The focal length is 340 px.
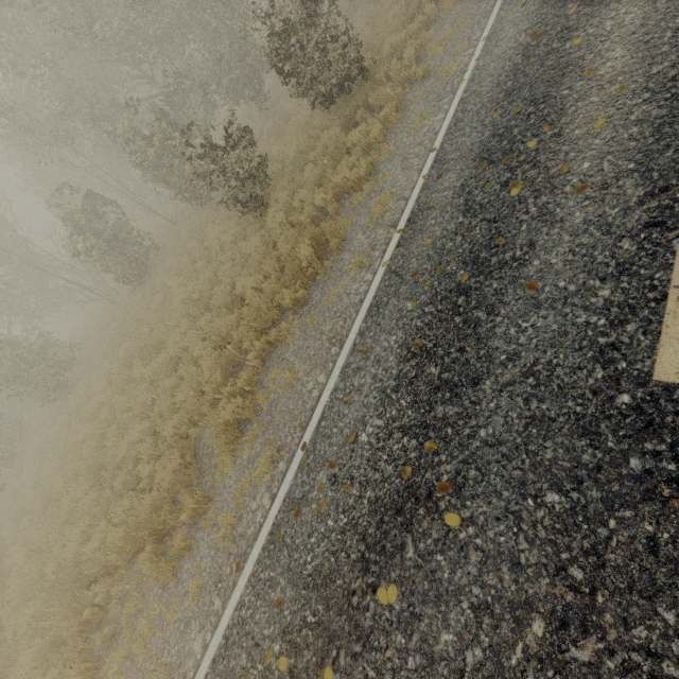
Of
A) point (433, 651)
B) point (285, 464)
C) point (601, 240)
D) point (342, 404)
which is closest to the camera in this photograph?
point (433, 651)

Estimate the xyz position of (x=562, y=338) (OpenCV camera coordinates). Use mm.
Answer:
(2117, -5, 3219)

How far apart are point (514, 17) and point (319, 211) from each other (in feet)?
17.7

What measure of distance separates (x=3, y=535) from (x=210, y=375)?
11.8 meters

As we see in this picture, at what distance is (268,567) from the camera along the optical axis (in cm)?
427

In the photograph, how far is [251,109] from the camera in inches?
817

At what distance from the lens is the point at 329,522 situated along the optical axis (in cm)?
397

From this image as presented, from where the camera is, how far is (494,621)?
8.46ft

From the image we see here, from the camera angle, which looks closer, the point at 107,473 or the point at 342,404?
the point at 342,404

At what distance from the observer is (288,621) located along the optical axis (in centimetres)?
373

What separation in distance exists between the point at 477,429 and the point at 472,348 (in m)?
0.91

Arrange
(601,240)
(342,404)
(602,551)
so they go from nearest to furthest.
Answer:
(602,551), (601,240), (342,404)

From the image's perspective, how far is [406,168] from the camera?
697 cm

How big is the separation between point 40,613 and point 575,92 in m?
14.3

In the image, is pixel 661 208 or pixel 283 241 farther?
pixel 283 241

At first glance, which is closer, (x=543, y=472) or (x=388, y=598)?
(x=543, y=472)

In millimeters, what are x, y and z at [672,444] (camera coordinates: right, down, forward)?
(2361, 742, 2410)

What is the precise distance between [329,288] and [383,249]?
4.30 feet

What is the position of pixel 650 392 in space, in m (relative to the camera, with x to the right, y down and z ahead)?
(2.40, 0.40, 2.62)

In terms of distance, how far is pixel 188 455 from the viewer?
6.50 m

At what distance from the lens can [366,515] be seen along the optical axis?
3.70 m

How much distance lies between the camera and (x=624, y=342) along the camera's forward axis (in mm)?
2885

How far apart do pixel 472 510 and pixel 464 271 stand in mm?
2823
